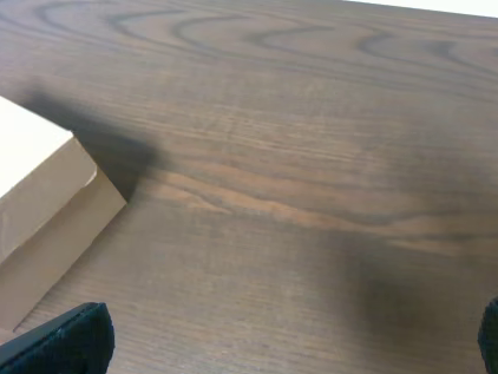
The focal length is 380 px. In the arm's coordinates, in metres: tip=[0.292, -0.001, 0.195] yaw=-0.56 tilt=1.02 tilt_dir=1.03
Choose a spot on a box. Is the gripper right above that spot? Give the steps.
Box: at (20, 199)
Spot straight below the gripper: below the picture
Error right in the picture ≈ -0.184 m
Error up in the picture ≈ 0.109 m
Picture right, in the arm's axes = (cos(yaw), sin(yaw)) = (cos(-0.56), sin(-0.56)) = (0.847, -0.531)
Picture up, in the arm's axes = (-sin(yaw), cos(yaw)) = (0.531, 0.847)
Move = error right × picture right + error up × picture up = -0.184 × (0.847, -0.531) + 0.109 × (0.531, 0.847) = (-0.098, 0.190) m
New position = tip + move = (0.292, -0.001) + (-0.098, 0.190) = (0.194, 0.189) m
Length of the move = √((-0.098)² + 0.190²) = 0.214 m
Lined up (within 0.02 m)? 0.214 ≥ 0.02, so no
